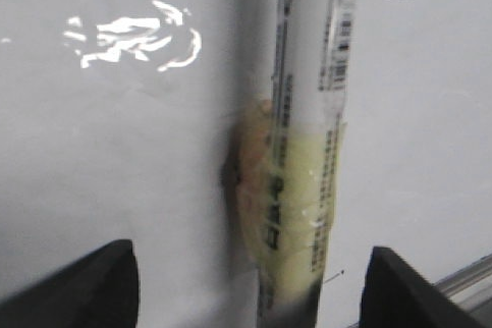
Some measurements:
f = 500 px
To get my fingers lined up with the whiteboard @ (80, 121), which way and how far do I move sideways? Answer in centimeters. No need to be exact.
4 centimeters to the left
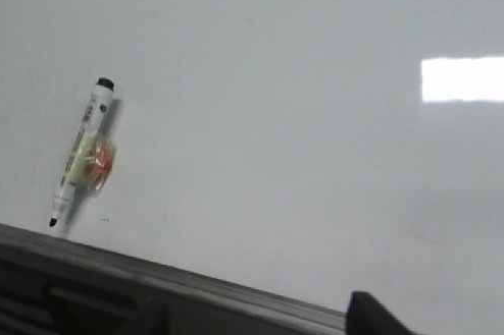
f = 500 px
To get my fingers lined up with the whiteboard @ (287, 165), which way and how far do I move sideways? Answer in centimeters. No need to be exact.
2 centimeters to the right
